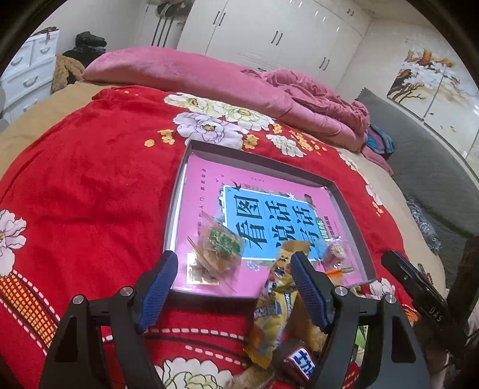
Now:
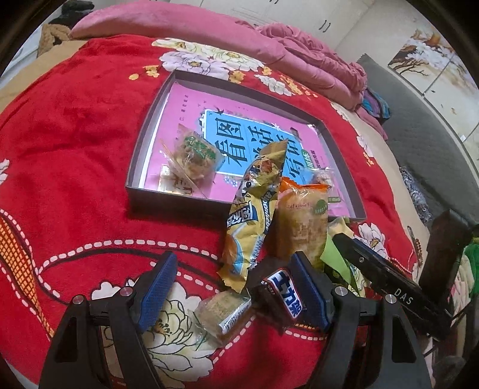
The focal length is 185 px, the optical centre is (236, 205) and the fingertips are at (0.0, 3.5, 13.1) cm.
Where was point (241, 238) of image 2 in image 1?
[267, 329]
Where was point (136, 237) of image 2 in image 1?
[171, 326]
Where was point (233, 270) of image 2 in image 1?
[259, 350]
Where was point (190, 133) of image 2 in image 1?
[215, 226]
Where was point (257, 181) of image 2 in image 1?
[281, 282]
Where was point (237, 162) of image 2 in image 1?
[258, 245]
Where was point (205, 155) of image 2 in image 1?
[231, 250]
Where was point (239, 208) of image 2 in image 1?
[266, 304]
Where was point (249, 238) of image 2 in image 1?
[274, 328]
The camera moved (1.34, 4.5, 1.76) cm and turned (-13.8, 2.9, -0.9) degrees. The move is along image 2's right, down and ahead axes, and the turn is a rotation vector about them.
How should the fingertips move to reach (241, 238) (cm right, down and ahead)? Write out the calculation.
Same point in image 1: (267, 329)
Lens distortion: too large to triangulate
Estimated depth ≈ 12.7 cm
Right of the camera = (x - centre x) · depth / focal length = (241 - 236) · 12.7 / 185 = 0.3 cm
Down from the camera = (y - centre y) · depth / focal length = (238 - 205) · 12.7 / 185 = 2.3 cm
From the fingertips = (right, down, depth) - fingertips = (0.3, 2.3, 12.7) - (0.0, 3.5, 13.1) = (0.3, -1.2, -0.4) cm
Between the fingers? maybe
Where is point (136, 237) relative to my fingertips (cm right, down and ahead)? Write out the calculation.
Same point in image 1: (171, 326)
Lens distortion: too large to triangulate
Estimated depth ≈ 12.7 cm
Right of the camera ≈ -7.8 cm
Down from the camera ≈ 2.5 cm
From the fingertips = (right, down, depth) - fingertips = (-7.8, 2.5, 12.7) - (0.0, 3.5, 13.1) = (-7.8, -1.0, -0.4) cm
Between the fingers? no
